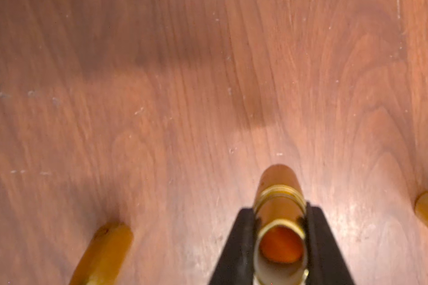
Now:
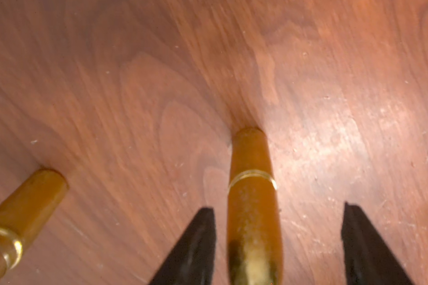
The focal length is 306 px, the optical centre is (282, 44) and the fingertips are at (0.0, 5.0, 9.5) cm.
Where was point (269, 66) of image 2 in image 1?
out of view
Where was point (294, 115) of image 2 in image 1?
out of view
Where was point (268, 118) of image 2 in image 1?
out of view
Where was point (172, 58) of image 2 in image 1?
[400, 118]
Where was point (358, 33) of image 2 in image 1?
out of view
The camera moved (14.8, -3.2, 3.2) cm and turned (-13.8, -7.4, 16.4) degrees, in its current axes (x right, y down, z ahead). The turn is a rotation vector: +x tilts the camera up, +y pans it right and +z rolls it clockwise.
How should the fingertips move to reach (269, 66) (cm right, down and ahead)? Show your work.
In image 1: out of view, so can't triangulate
Depth ≈ 14.8 cm
Right of the camera = (x − centre x) × depth / focal length = (269 − 282) × 14.8 / 306 = -0.6 cm
Down from the camera = (y − centre y) × depth / focal length = (66 − 44) × 14.8 / 306 = 1.1 cm
From the fingertips = (right, down, depth) − fingertips = (-0.6, 1.1, 14.8) − (0.0, 5.0, 9.5) = (-0.6, -3.9, 5.3) cm
Would closing now pinch that exact spot? no
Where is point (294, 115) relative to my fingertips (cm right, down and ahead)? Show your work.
In image 1: out of view, so can't triangulate
Depth ≈ 15.6 cm
Right of the camera ≈ 0.6 cm
Down from the camera ≈ 3.4 cm
From the fingertips = (right, down, depth) − fingertips = (0.6, 3.4, 15.6) − (0.0, 5.0, 9.5) = (0.6, -1.6, 6.1) cm
Would closing now pinch that exact spot? no
